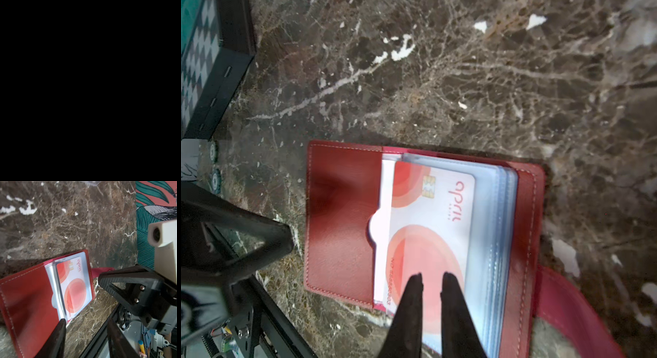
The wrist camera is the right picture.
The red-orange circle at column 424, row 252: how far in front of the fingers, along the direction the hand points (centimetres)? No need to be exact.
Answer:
4 centimetres.
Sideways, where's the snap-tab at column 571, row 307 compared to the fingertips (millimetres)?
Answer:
Right: 58 millimetres.
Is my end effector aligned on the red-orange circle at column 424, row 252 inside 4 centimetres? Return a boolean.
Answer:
True
